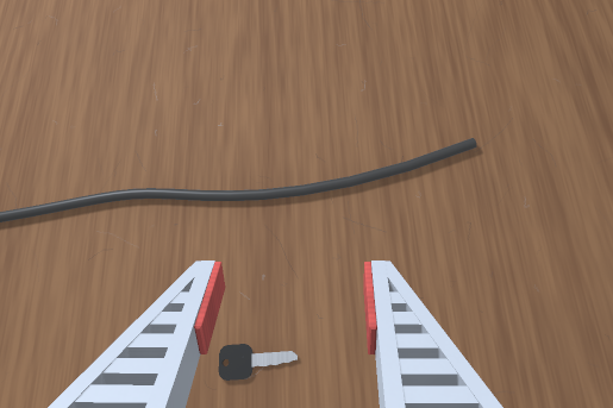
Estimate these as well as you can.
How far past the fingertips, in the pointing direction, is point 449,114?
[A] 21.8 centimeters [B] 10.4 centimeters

[A]

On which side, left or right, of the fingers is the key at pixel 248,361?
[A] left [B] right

[A]

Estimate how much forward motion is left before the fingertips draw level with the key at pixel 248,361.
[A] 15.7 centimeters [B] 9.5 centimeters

[B]

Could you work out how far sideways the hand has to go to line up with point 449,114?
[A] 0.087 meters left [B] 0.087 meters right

[B]

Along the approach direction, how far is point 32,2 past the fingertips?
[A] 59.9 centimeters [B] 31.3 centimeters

[B]

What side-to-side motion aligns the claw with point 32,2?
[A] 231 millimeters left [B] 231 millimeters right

[A]

